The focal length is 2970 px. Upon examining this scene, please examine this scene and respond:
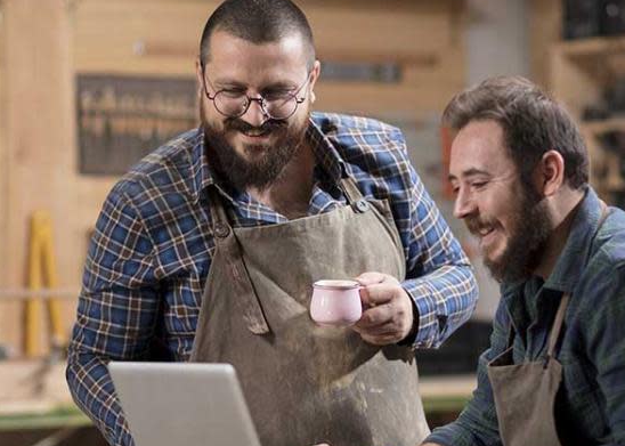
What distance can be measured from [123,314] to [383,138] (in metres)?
0.69

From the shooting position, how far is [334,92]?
38.1 feet

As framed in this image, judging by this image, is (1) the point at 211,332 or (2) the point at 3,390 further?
(2) the point at 3,390

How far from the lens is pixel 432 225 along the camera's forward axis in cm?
609

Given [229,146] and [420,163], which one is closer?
[229,146]

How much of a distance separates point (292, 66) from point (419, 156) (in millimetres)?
6588

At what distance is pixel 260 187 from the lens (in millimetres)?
5644

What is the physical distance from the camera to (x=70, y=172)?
429 inches

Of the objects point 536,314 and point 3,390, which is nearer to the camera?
point 536,314

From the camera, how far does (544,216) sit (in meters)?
4.73

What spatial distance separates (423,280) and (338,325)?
16.8 inches

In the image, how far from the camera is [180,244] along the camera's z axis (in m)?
5.64

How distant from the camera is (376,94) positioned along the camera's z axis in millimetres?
11803

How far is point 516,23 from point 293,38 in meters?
7.30

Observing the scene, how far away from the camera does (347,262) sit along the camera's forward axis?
5.70 metres

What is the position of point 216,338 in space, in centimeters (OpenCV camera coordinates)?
(-18, 22, 557)

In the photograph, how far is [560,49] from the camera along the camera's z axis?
11879 millimetres

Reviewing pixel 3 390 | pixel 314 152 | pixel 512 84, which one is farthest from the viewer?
pixel 3 390

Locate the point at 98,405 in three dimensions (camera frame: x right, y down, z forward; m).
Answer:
(-0.40, 0.35, 5.62)

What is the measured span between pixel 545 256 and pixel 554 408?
291mm

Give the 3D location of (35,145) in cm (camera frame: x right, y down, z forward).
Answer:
(-101, -28, 1081)

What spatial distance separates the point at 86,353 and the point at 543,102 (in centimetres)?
132

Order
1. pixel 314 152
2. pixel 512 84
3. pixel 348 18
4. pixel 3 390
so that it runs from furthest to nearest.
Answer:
pixel 348 18 → pixel 3 390 → pixel 314 152 → pixel 512 84
